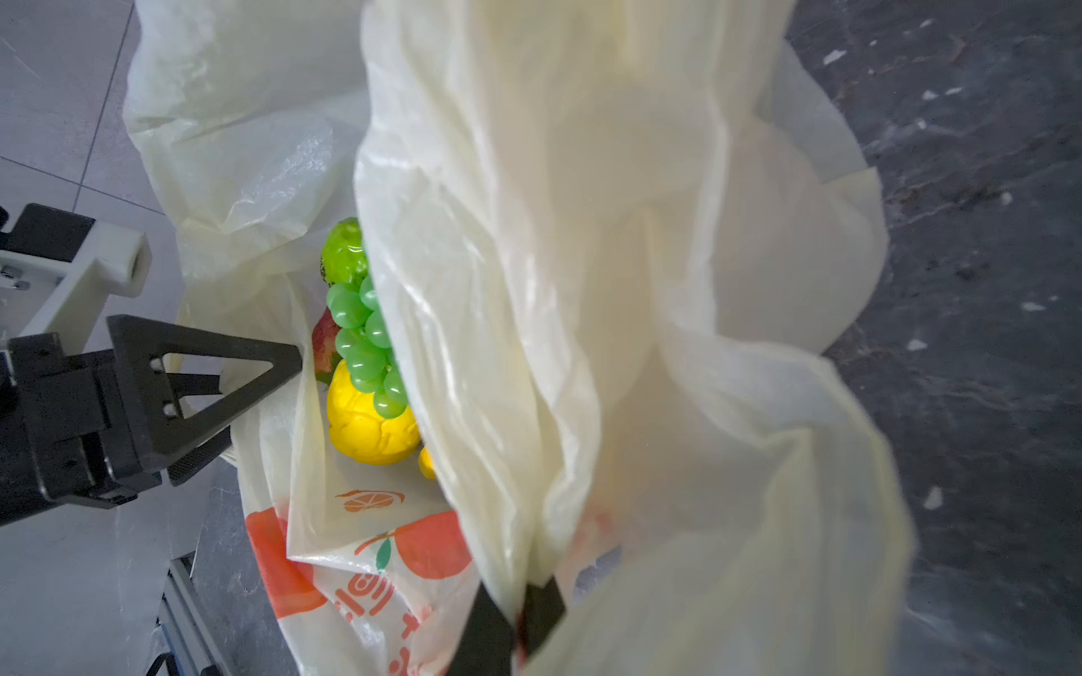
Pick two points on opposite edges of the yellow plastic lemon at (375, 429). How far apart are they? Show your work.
Actual size ≈ 5.7 cm
Opposite edges: (327, 395), (410, 455)
Apparent size = √((410 - 327)² + (455 - 395)²) = 102 px
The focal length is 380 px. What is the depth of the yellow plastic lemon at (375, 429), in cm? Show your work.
Depth = focal length · actual size / apparent size = 380 · 5.7 / 102 = 21.2 cm
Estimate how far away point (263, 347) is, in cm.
21.9
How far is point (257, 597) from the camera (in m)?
0.368
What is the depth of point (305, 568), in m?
0.188
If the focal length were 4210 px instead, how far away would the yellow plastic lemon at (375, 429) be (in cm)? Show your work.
Depth = focal length · actual size / apparent size = 4210 · 5.7 / 102 = 235.3 cm
